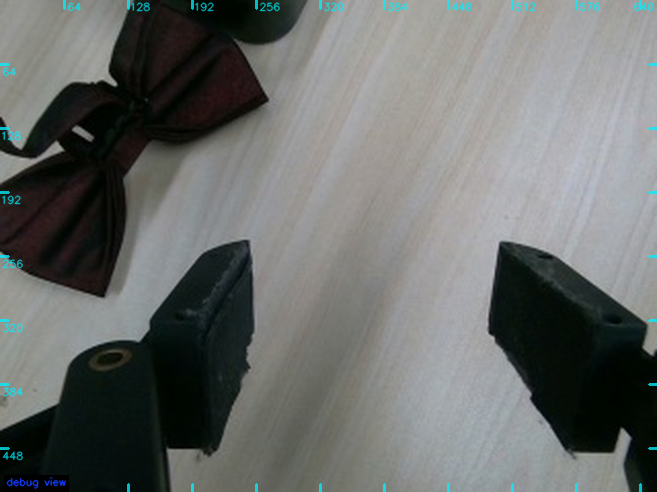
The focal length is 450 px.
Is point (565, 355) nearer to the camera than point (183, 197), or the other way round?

point (565, 355)

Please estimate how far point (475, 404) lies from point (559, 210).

86 millimetres

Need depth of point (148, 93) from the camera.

172 millimetres

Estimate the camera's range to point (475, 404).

172 millimetres

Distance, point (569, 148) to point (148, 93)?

172 millimetres

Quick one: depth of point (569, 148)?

185 millimetres

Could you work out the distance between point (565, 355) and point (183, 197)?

152 millimetres

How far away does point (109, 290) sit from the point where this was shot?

178 millimetres

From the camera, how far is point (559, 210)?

182 millimetres

